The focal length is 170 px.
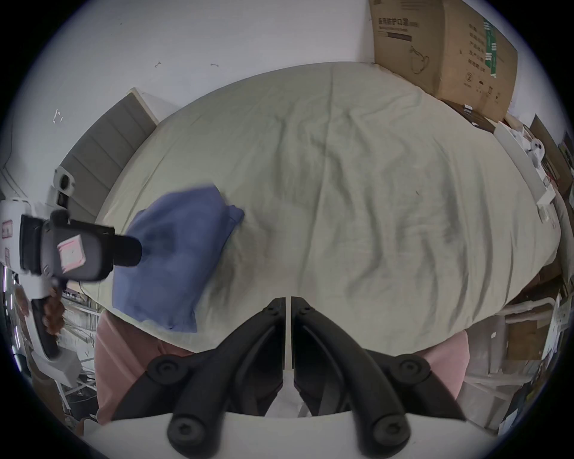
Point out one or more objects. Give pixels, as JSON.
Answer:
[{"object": "shirt", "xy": [177, 258]}]

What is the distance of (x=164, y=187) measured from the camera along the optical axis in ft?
1.049

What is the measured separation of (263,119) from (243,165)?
16.6cm

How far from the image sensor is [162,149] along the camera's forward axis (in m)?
0.457

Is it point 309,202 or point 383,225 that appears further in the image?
point 309,202

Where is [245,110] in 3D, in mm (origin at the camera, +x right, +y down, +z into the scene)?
(-120, -348, 405)

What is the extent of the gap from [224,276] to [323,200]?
153 mm

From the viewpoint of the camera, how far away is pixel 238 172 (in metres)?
0.267

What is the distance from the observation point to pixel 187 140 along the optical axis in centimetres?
41.1

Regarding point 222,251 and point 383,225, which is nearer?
point 383,225

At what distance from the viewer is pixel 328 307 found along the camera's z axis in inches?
5.93

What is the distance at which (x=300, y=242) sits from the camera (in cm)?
18.7

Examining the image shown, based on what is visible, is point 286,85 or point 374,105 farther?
point 286,85

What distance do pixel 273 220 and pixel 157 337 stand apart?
0.800 ft

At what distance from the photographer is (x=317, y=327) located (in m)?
0.071

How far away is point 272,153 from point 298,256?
7.35 inches

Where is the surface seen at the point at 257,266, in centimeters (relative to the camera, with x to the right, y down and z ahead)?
(-3.3, 4.1, 18.6)

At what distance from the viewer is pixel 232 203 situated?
0.238 m
